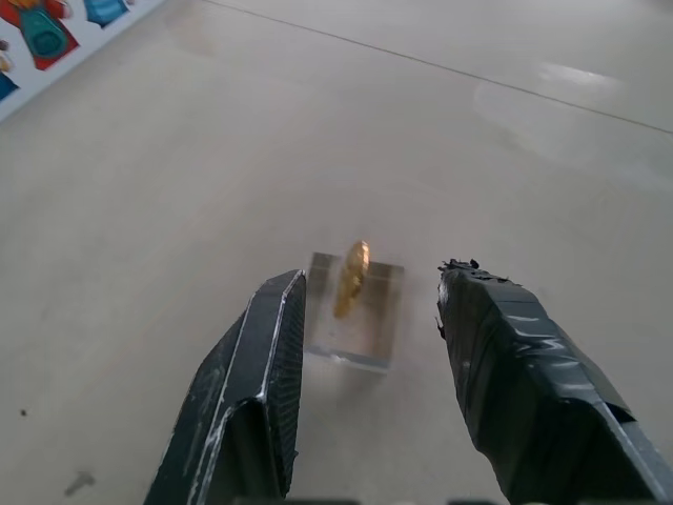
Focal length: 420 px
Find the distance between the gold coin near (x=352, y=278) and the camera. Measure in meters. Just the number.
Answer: 0.136
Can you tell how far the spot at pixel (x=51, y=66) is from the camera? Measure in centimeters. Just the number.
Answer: 19.2
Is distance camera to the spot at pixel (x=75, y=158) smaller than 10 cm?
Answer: no
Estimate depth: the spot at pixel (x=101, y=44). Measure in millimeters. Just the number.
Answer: 205
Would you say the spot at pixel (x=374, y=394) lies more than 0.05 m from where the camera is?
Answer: yes
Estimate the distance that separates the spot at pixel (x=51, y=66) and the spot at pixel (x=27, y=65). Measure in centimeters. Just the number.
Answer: 0.9
